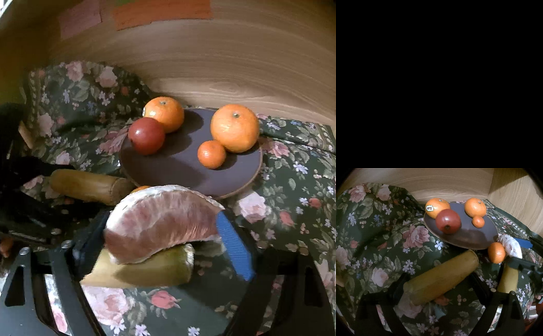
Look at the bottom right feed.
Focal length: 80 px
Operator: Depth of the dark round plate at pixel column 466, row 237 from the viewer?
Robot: About 0.161 m
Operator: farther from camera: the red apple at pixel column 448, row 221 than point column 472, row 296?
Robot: Yes
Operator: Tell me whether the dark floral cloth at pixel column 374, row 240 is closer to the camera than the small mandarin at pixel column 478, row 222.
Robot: Yes
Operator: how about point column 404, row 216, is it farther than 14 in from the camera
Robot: No
